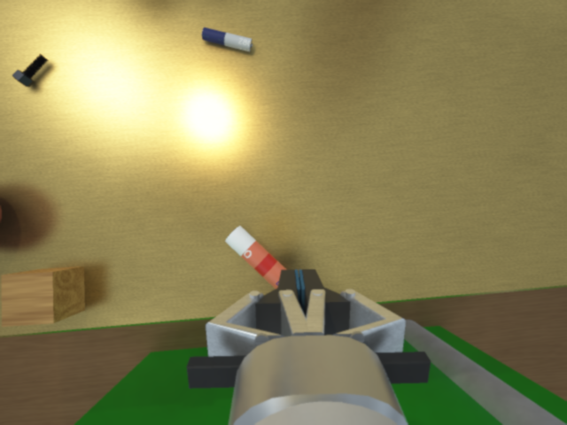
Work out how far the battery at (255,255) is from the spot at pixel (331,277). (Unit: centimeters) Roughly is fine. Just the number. 7
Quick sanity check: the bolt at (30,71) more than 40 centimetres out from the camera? nope
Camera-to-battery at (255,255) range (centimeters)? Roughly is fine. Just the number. 26
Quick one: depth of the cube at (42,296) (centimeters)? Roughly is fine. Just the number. 24
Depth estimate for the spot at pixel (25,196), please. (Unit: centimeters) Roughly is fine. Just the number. 28
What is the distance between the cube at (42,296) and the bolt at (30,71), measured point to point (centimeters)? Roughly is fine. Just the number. 19
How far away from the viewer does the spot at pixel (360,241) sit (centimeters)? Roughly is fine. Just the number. 28
